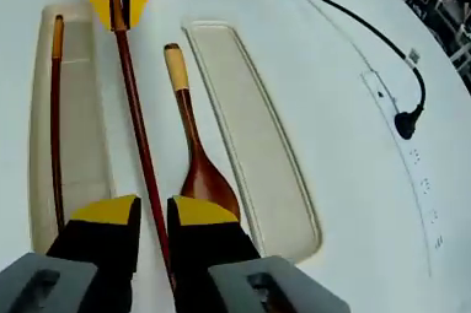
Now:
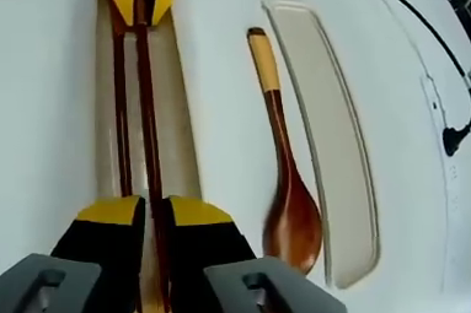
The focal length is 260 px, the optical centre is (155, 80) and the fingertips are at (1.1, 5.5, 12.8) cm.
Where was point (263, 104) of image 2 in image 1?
[175, 101]
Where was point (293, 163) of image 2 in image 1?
[201, 148]
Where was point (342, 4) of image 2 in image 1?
[266, 18]
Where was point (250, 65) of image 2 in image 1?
[166, 72]
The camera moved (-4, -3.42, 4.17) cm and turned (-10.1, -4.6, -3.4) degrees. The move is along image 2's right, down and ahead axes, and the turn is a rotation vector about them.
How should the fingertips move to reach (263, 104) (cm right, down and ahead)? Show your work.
In image 1: (175, 101)
Lens distortion: too large to triangulate
Depth by eye ~ 16.2 cm
Right of the camera ~ 7.2 cm
Down from the camera ~ 1.6 cm
Offset = (right, down, depth) - fingertips = (7.2, 1.6, 16.2) - (1.1, 5.5, 12.8) = (6.1, -3.9, 3.4) cm
Between the fingers? no
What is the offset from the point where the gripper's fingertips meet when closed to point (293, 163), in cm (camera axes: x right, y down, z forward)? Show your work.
In image 1: (201, 148)
Lens distortion: too large to triangulate
Depth by eye ~ 13.8 cm
Right of the camera ~ 8.5 cm
Down from the camera ~ 5.1 cm
Offset = (right, down, depth) - fingertips = (8.5, 5.1, 13.8) - (1.1, 5.5, 12.8) = (7.4, -0.4, 1.0) cm
Between the fingers? no
